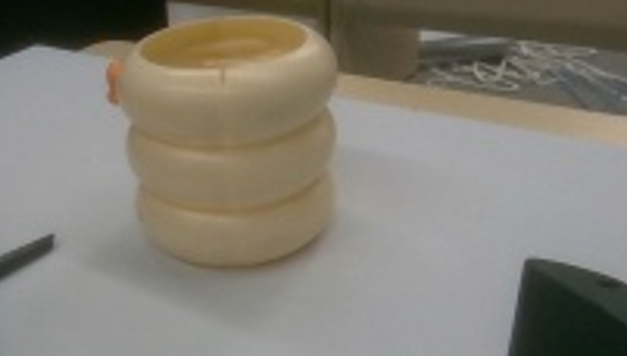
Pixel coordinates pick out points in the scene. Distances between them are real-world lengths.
The segment joining the point at (95,107) and the point at (232,257) has a length of 25.2 cm.
The segment joining the point at (166,338) and the point at (463,232) has a length of 16.0 cm.
The segment joining the point at (1,320) and the point at (67,104) has a length of 26.3 cm.
